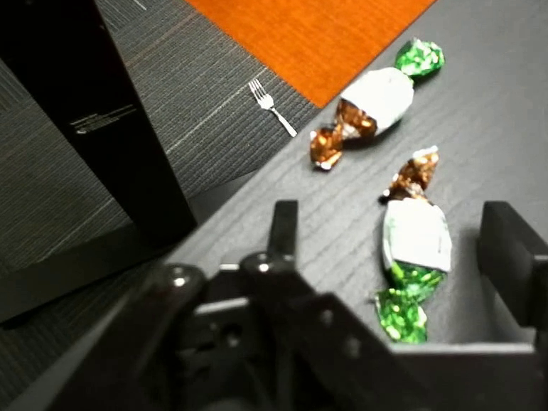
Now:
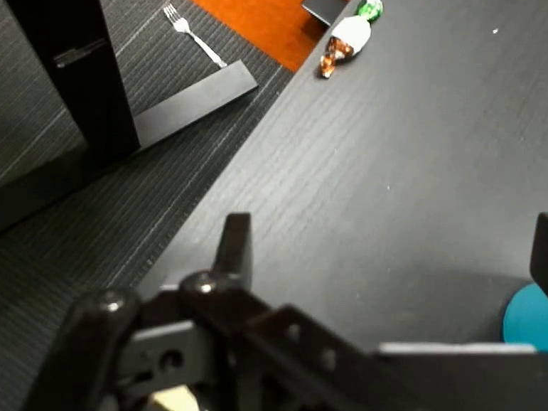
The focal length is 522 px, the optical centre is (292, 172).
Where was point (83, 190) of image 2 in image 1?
[134, 270]
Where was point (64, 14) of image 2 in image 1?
[75, 71]
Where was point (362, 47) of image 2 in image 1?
[395, 121]
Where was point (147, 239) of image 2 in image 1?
hidden
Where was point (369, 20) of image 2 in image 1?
[415, 77]
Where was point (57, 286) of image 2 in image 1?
hidden
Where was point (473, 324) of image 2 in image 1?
out of view
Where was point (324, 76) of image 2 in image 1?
[321, 167]
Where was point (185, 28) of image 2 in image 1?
[269, 105]
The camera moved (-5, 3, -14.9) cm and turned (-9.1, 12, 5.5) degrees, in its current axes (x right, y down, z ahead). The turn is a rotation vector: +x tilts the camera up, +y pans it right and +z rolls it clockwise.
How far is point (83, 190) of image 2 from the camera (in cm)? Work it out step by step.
Match in image 1: (134, 270)
Lens distortion: small
Without the rotation = (134, 270) rotated by (9.1, -12, -5.5) degrees = (17, 212)
Disparity in x = 17 - 83 = -66 px
Pixels from centre = 17 - 292 = -275 px
Depth = (focal length * move right - pixels from centre * move ahead) / disparity = (522 * (-5) - (-275) * (-14.9)) / (-66) = (-2610 - 4097.5) / (-66) = -6707.5 / (-66) = 101.6 cm
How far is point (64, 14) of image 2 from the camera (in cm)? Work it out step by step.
Match in image 1: (75, 71)
Lens distortion: small
Without the rotation = (75, 71) rotated by (9.1, -12, -5.5) degrees = (-97, -6)
Disparity in x = -97 - 64 = -161 px
Pixels from centre = -97 - 292 = -389 px
Depth = (focal length * move right - pixels from centre * move ahead) / disparity = (522 * (-5) - (-389) * (-14.9)) / (-161) = (-2610 - 5796.1) / (-161) = -8406.1 / (-161) = 52.2 cm
